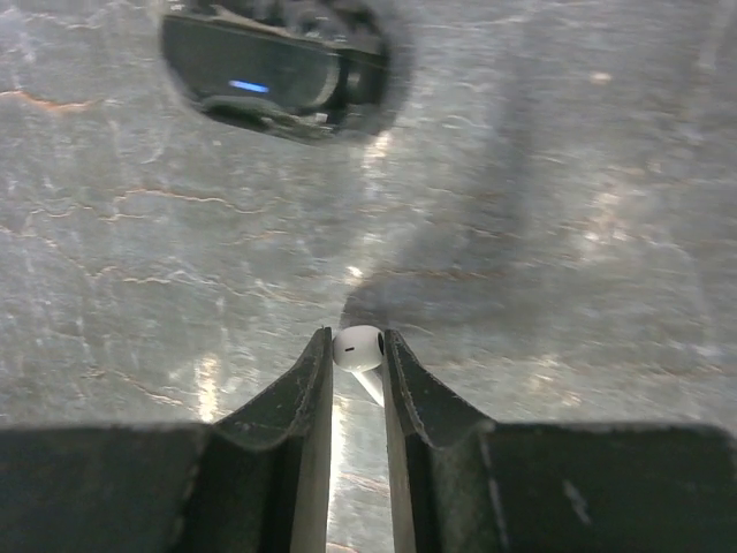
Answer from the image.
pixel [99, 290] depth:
19.0 cm
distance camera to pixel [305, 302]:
16.2 cm
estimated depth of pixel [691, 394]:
13.4 cm
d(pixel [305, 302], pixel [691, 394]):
12.5 cm
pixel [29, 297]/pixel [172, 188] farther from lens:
Pixel [29, 297]
